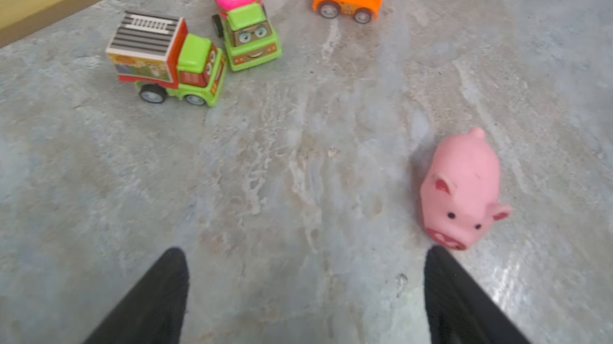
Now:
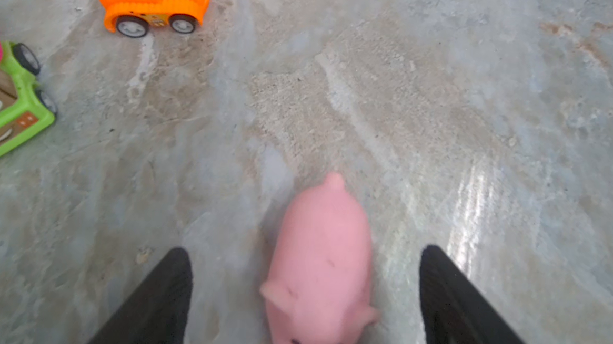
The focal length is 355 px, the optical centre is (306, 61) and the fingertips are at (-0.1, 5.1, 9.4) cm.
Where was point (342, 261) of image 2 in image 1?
[485, 177]
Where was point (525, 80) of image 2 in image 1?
out of view
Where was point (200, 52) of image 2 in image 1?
[370, 37]
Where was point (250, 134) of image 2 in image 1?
[404, 99]
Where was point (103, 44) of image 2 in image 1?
[305, 17]
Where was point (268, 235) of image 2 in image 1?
[416, 163]
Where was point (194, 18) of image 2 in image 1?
[372, 14]
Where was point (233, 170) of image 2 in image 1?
[392, 118]
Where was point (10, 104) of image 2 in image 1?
[269, 35]
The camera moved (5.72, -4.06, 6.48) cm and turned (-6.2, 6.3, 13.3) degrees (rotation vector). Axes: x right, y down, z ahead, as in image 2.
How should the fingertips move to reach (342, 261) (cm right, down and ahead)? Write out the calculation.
Match in image 1: (485, 177)
Lens distortion: small
Without the rotation = (485, 177) rotated by (6.2, -6.3, -13.3) degrees = (451, 95)
Disparity in y = 95 - 261 = -166 px
Pixels from centre = 95 - 61 = 34 px
Depth = (focal length * move down - pixels from centre * move ahead) / disparity = (355 * (-4.06) - 34 * 6.48) / (-166) = (-1441.3 - 220.32) / (-166) = -1661.62 / (-166) = 10.0 cm
Right of the camera ≈ 1.0 cm
Down from the camera ≈ 5.3 cm
From the fingertips = (right, down, depth) - fingertips = (1.0, 5.3, 10.0) - (-0.1, 5.1, 9.4) = (1.1, 0.2, 0.6) cm
Between the fingers? yes
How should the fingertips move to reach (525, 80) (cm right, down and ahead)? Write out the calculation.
Match in image 1: out of view, so can't triangulate
Depth ≈ 16.1 cm
Right of the camera = (x - centre x) * depth / focal length = (525 - 306) * 16.1 / 355 = 9.9 cm
Down from the camera = (y - centre y) * depth / focal length = (80 - 61) * 16.1 / 355 = 0.9 cm
From the fingertips = (right, down, depth) - fingertips = (9.9, 0.9, 16.1) - (-0.1, 5.1, 9.4) = (10.0, -4.2, 6.7) cm
Between the fingers? no
